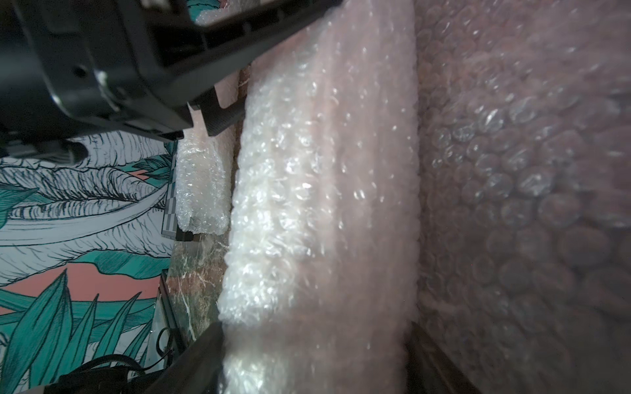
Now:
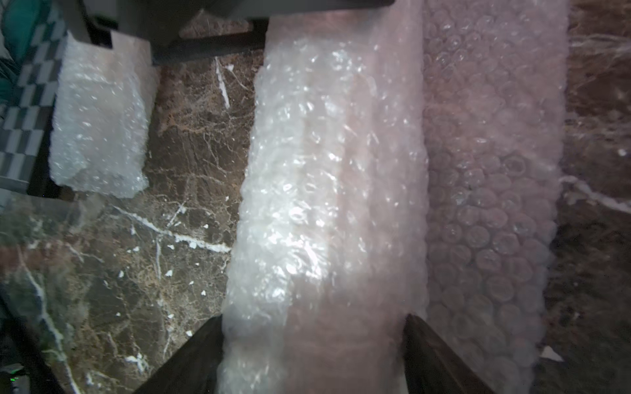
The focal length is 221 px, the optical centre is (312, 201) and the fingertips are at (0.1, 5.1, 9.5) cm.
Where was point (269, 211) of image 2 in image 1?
[246, 221]
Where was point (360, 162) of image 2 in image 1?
[323, 161]
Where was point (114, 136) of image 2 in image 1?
[207, 188]
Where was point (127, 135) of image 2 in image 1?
[213, 186]
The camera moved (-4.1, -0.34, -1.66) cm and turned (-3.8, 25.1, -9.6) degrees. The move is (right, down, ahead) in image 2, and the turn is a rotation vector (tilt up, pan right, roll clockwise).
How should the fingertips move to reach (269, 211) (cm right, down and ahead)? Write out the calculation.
Same point in image 1: (246, 221)
Lens distortion: small
Corrected for the turn = (246, 221) rotated by (3.8, -25.1, 9.6) degrees = (114, 185)
Parallax in x = 114 − 269 = -155 px
Pixels from centre = 114 − 312 = -198 px
Depth = (focal length × move right − pixels from centre × move ahead) ÷ parallax = (221 × (-4.1) − (-198) × (-1.66)) ÷ (-155) = (-906.1 − 328.68) ÷ (-155) = -1234.78 ÷ (-155) = 8.0 cm
Right of the camera = (x − centre x) × depth ÷ focal length = (269 − 312) × 8.0 ÷ 221 = -1.6 cm
Down from the camera = (y − centre y) × depth ÷ focal length = (211 − 201) × 8.0 ÷ 221 = 0.4 cm
Offset = (right, down, depth) − fingertips = (-1.6, 0.4, 8.0) − (0.1, 5.1, 9.5) = (-1.7, -4.7, -1.5) cm
Would closing now pinch that exact spot? no
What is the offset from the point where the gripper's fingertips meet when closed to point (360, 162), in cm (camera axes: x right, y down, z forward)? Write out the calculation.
Same point in image 1: (323, 161)
Lens distortion: small
Corrected for the turn = (323, 161) rotated by (3.8, -25.1, 9.6) degrees = (230, 136)
Parallax in x = 230 − 360 = -130 px
Pixels from centre = 230 − 312 = -82 px
Depth = (focal length × move right − pixels from centre × move ahead) ÷ parallax = (221 × (-4.1) − (-82) × (-1.66)) ÷ (-130) = (-906.1 − 136.12) ÷ (-130) = -1042.22 ÷ (-130) = 8.0 cm
Right of the camera = (x − centre x) × depth ÷ focal length = (360 − 312) × 8.0 ÷ 221 = 1.7 cm
Down from the camera = (y − centre y) × depth ÷ focal length = (162 − 201) × 8.0 ÷ 221 = -1.4 cm
Offset = (right, down, depth) − fingertips = (1.7, -1.4, 8.0) − (0.1, 5.1, 9.5) = (1.6, -6.5, -1.5) cm
Would closing now pinch that exact spot? no
